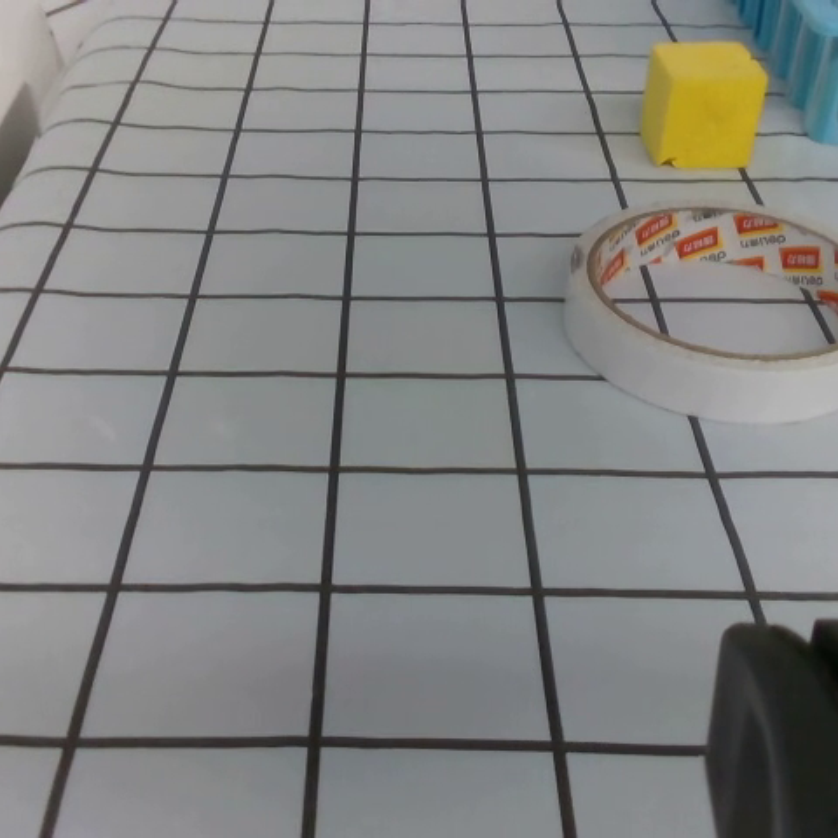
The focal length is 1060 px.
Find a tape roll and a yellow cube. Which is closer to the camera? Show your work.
Tape roll: pixel (673, 374), depth ≈ 29.7 cm
Yellow cube: pixel (702, 96), depth ≈ 40.3 cm
Depths: 29.7 < 40.3
Closer: tape roll
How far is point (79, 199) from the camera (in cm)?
39.8
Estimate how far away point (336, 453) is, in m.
0.29
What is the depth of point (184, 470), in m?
0.28
